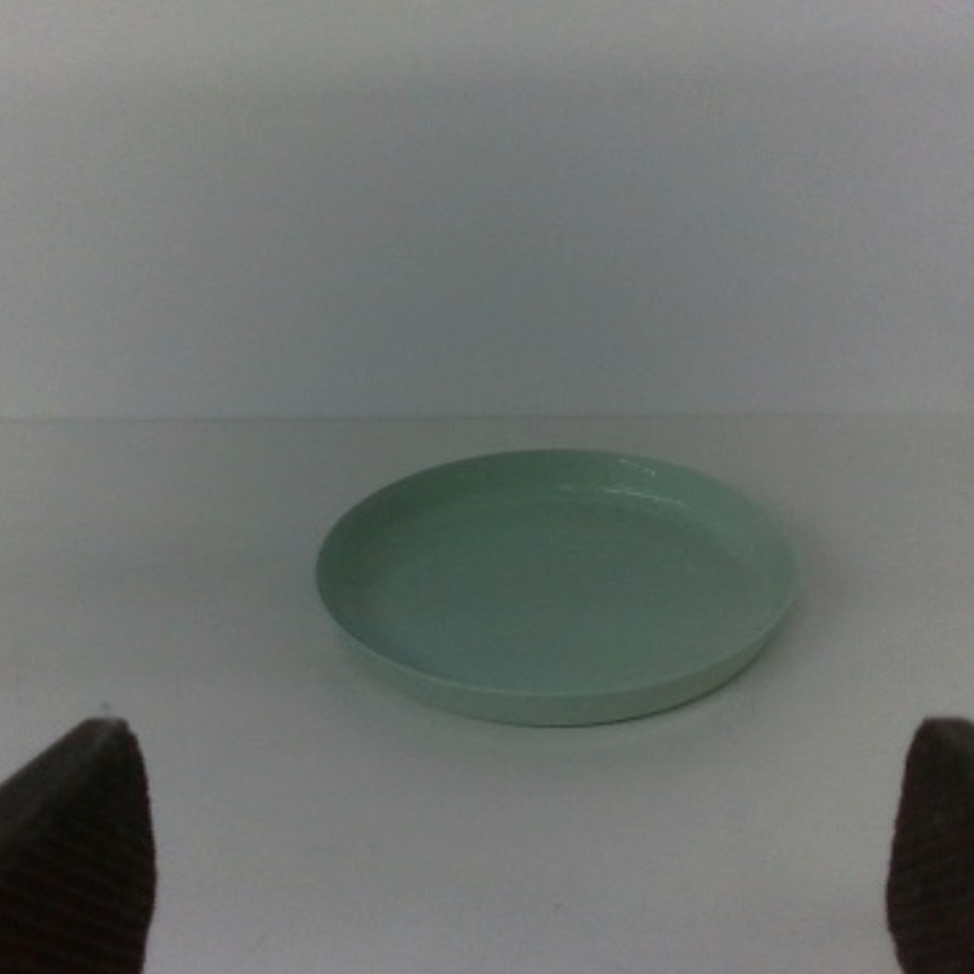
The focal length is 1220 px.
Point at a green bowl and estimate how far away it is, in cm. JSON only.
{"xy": [558, 583], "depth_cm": 49.6}
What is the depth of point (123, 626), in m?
0.480
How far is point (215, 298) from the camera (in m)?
0.633
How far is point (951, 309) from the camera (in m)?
0.611
